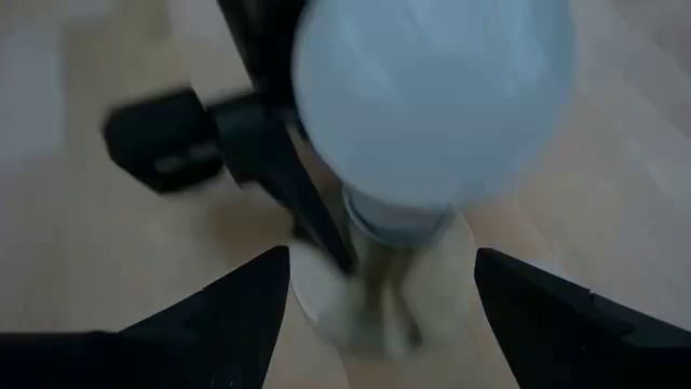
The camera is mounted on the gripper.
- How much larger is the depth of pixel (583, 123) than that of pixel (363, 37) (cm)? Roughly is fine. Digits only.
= 17
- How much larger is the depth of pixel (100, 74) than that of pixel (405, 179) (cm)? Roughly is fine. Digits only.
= 19
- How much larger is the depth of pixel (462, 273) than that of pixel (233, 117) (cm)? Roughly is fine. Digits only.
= 4
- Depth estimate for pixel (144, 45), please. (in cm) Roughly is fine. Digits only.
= 28
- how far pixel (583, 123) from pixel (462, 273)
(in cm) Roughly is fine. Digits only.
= 14
